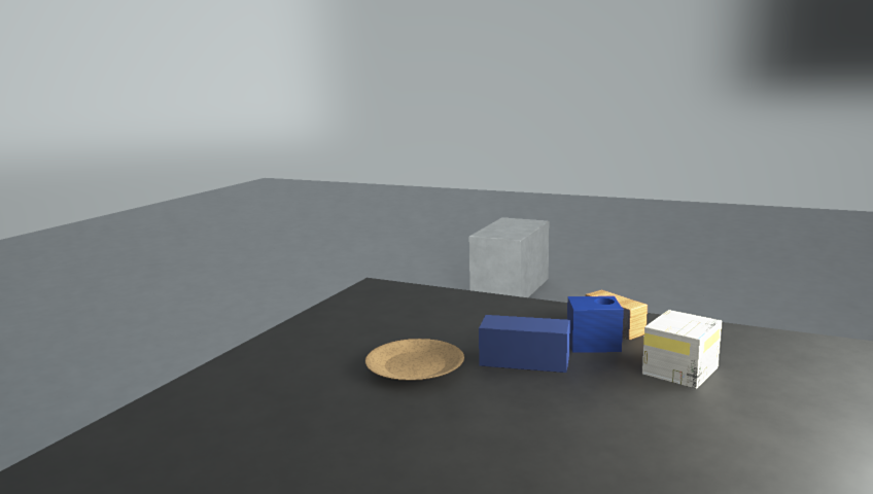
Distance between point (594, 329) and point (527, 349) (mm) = 124
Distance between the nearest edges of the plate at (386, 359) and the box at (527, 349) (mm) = 22
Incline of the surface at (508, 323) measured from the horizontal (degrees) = 0
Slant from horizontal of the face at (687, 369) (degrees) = 90
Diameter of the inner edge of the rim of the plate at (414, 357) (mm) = 139
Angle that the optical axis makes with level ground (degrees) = 15
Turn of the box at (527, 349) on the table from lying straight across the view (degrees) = 14
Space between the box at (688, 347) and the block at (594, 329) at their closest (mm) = 58
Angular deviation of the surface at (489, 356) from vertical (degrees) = 0
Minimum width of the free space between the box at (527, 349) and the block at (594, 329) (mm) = 20
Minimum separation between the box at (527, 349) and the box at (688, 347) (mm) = 106
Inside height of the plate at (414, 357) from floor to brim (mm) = 10
